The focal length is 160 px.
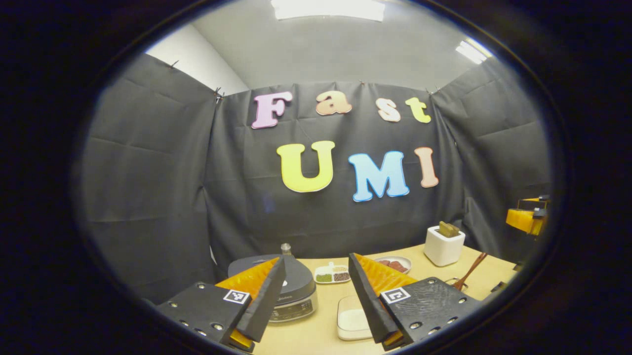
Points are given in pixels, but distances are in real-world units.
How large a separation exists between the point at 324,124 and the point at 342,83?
50.0 cm

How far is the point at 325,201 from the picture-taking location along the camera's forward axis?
0.899 m

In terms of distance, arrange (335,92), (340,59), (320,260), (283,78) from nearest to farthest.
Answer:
(320,260) < (335,92) < (340,59) < (283,78)

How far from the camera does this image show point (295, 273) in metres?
0.332

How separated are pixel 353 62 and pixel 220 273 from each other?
3.253 metres

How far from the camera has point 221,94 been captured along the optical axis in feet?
3.466

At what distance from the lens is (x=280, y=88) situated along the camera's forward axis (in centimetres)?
102.4

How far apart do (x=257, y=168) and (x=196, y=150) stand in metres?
0.486

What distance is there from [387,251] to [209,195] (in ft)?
4.129

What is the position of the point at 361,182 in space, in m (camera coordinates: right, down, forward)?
(0.269, 0.032, 0.910)

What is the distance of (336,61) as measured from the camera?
1751 mm

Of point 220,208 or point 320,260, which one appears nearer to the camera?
point 320,260

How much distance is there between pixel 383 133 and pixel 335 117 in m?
0.352

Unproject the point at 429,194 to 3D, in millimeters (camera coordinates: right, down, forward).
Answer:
(785, 126, 884)

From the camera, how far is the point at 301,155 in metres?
0.971

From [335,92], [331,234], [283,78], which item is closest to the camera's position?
[331,234]

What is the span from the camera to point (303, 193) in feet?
3.014

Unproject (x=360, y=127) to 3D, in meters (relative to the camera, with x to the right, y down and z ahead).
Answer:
(0.294, -0.378, 0.972)

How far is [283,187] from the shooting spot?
93.6cm

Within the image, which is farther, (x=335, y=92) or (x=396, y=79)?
(x=396, y=79)

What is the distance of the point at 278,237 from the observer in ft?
2.911

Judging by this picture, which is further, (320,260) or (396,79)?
(396,79)

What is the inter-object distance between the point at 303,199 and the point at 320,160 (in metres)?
0.284
